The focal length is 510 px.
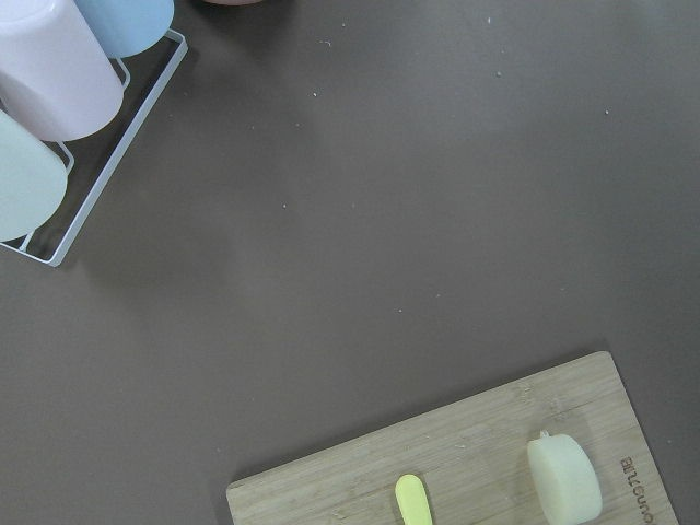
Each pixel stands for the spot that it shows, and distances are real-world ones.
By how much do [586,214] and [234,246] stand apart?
0.322m

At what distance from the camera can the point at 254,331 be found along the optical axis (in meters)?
0.416

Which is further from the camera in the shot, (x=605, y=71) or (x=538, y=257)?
(x=605, y=71)

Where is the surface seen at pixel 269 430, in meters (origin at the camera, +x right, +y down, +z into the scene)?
(-0.064, 0.130, 0.400)

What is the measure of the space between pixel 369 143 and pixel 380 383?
213mm

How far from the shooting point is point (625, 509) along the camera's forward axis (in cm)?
40.2

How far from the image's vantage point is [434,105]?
0.480 meters

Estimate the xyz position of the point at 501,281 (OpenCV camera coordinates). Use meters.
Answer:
(0.133, 0.014, 0.450)

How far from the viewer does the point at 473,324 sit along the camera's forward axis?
439 millimetres

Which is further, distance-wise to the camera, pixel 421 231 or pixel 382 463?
pixel 421 231

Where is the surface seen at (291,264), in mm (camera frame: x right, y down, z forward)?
(-50, -1, 432)

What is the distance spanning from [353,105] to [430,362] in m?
0.242

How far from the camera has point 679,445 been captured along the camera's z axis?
0.436 m

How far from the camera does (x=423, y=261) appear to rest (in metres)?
0.446

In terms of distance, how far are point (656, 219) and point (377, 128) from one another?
27.8cm

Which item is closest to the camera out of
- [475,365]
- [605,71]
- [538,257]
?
[475,365]

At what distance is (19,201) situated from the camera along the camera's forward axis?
0.310 m

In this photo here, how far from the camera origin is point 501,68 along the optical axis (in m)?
0.497

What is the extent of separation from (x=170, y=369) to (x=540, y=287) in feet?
1.057

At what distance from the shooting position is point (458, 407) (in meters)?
0.405

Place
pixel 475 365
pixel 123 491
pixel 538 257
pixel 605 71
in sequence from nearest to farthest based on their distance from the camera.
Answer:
pixel 123 491
pixel 475 365
pixel 538 257
pixel 605 71

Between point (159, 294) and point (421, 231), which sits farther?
point (421, 231)
